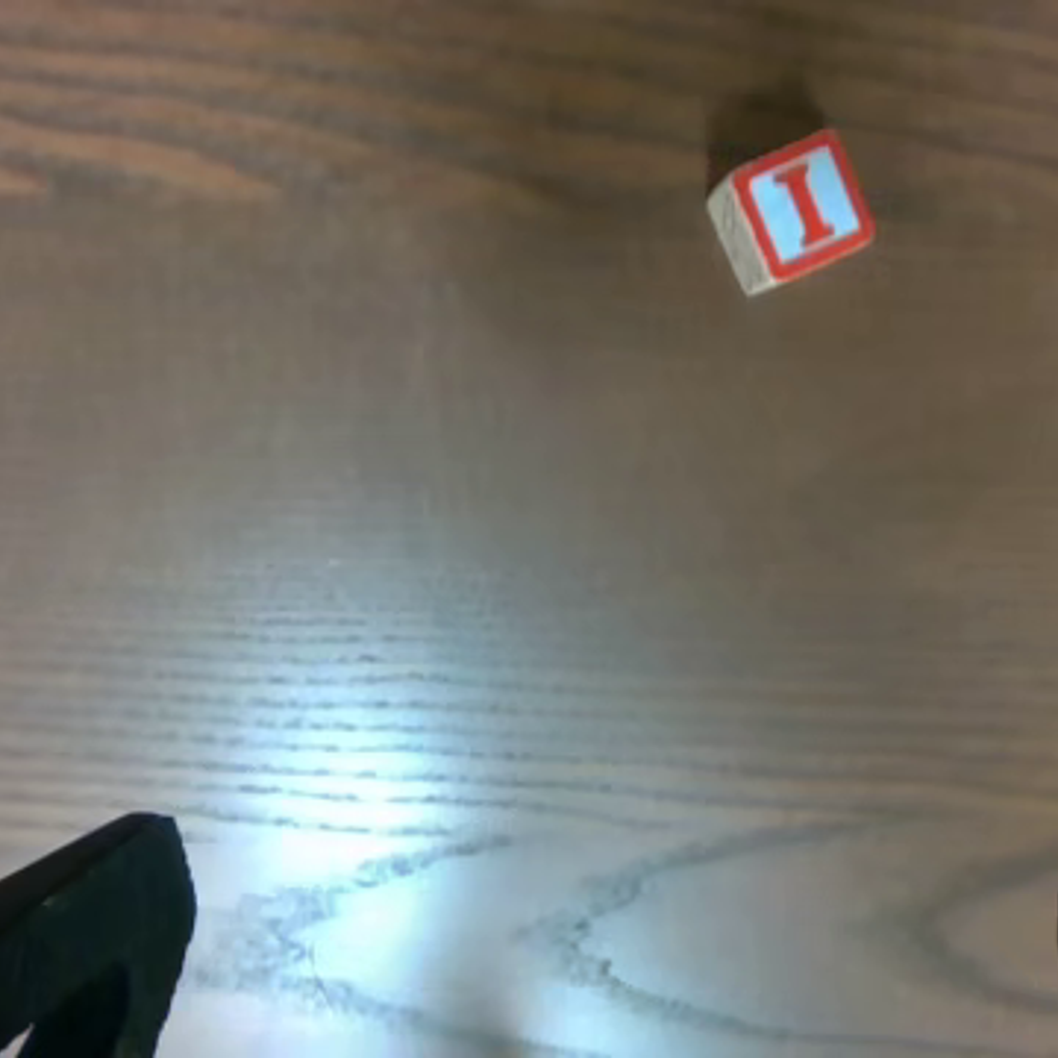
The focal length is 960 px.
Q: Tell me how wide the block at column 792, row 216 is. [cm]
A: approximately 3.7 centimetres
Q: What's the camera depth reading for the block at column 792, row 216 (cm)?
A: approximately 23.8 centimetres
